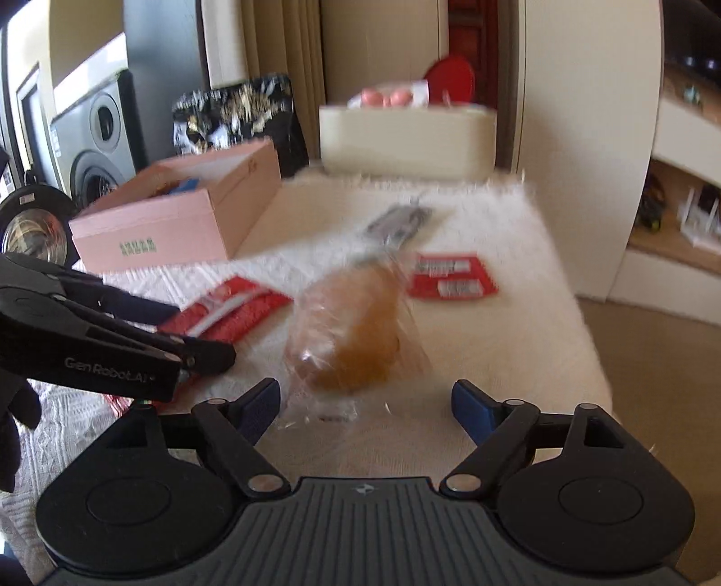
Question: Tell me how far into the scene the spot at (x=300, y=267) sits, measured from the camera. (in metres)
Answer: About 0.261 m.

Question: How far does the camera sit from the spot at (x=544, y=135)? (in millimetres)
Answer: About 765 mm.

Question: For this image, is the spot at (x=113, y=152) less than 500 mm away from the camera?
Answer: No.

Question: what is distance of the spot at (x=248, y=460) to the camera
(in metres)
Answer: About 0.062 m.

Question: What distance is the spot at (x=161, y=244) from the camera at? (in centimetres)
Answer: About 26.4 cm.

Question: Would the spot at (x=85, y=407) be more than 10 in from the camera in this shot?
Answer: No.

